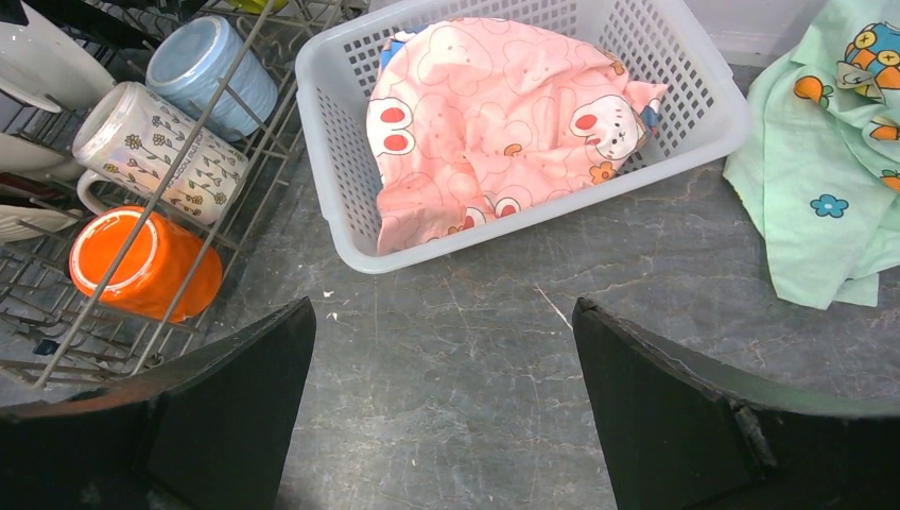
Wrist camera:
In the image, the sideways direction away from the patterned mug located at <136, 128> for the gripper is right.
For the orange mug located at <151, 273> to be centred across the width of the image, it must move to the right.
Toward the orange mug located at <151, 273>, the patterned mug located at <136, 128> must move in the image in this vertical direction: down.
